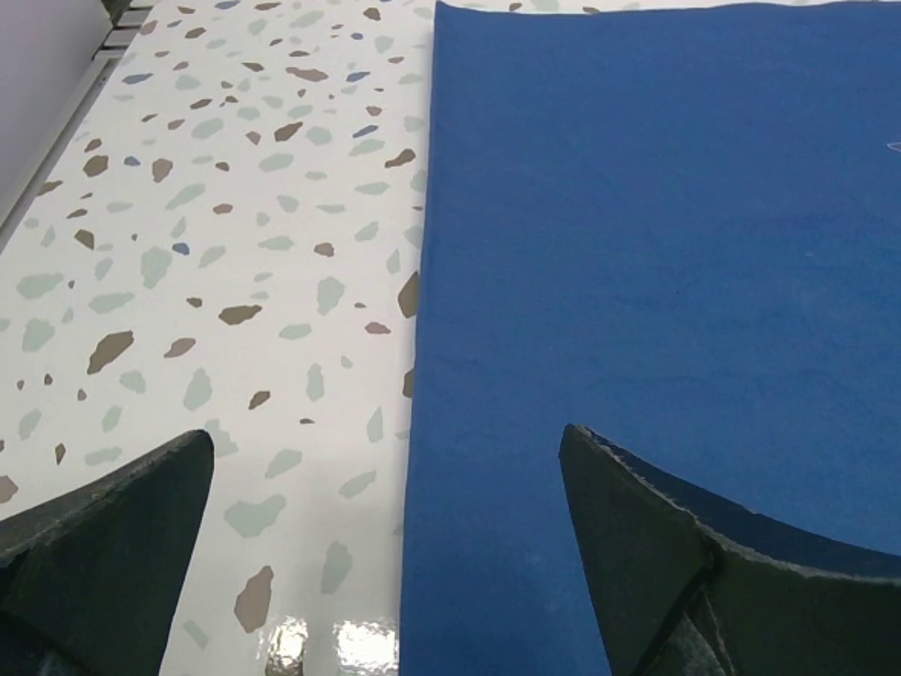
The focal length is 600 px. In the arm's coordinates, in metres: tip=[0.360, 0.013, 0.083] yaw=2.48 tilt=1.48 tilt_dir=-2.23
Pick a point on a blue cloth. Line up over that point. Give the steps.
Blue cloth: at (661, 268)
Spot straight below the gripper: (413, 536)
Offset right in the picture ≈ 0.111 m
Offset up in the picture ≈ 0.114 m
Picture right, in the arm's axes = (cos(yaw), sin(yaw)) = (cos(2.48), sin(2.48)) = (-0.789, 0.614)
Picture up, in the arm's axes = (-sin(yaw), cos(yaw)) = (-0.614, -0.789)
Move = offset right · picture right + offset up · picture up = 0.111 · (-0.789, 0.614) + 0.114 · (-0.614, -0.789) = (-0.158, -0.022) m
Goal = tip + move = (0.360, 0.013) + (-0.158, -0.022) = (0.202, -0.009) m
Distance to move = √((-0.158)² + (-0.022)²) = 0.160 m
Already lined up (within 0.02 m)? 0.160 ≥ 0.02, so no
